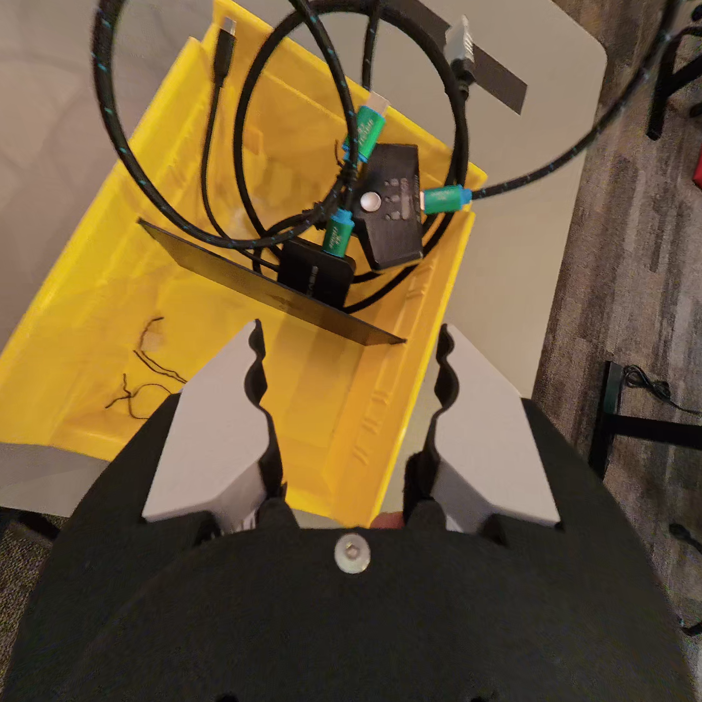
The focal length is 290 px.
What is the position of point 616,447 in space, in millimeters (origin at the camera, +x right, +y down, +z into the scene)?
(1231, 447, 1363)

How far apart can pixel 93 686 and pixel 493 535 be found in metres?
0.066

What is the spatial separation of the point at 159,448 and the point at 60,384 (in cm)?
16.2

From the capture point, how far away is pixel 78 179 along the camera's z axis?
239 millimetres

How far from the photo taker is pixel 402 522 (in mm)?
242

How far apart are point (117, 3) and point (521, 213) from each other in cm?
40.4

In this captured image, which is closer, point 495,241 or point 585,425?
point 495,241

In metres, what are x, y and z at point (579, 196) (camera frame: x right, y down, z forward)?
(1.067, -0.719, 1.375)

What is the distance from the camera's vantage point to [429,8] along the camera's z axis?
0.349 metres

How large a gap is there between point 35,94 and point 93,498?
352 millimetres

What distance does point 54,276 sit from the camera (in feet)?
0.487

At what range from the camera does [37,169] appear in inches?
9.12

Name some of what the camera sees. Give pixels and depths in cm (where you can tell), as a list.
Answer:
- yellow bin [159,304]: 24.5 cm
- black HDMI switch [391,212]: 21.5 cm
- black divider [269,292]

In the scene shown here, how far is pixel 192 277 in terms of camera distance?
25.6 centimetres

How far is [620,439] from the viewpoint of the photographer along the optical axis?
1371mm

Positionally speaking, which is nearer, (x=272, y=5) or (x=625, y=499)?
(x=272, y=5)

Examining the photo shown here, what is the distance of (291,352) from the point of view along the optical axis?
10.94 inches

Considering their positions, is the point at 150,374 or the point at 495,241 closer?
the point at 150,374
